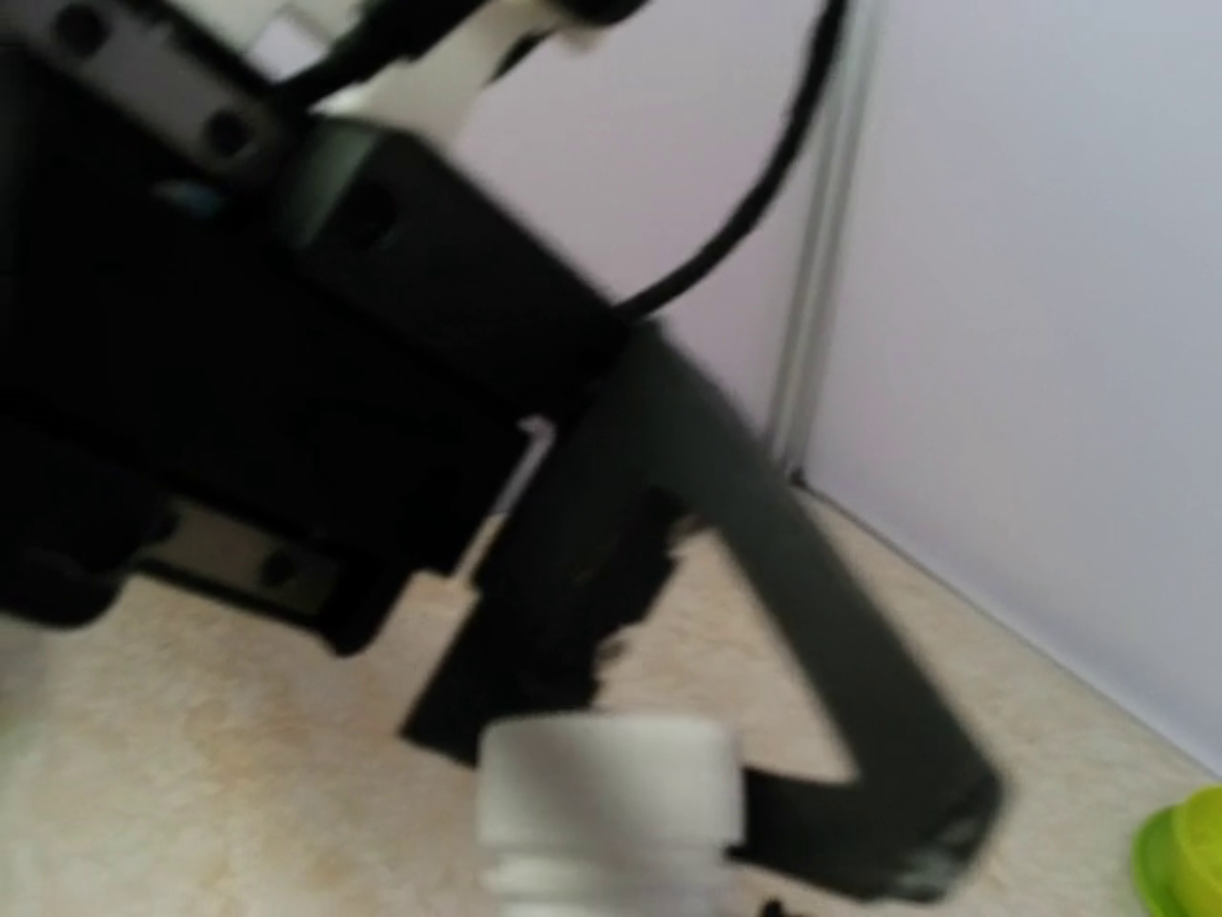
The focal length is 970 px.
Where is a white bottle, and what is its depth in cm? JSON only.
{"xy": [608, 812], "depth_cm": 7.9}
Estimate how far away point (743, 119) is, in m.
0.82
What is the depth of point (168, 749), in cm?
49.4
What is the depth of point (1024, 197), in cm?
71.8
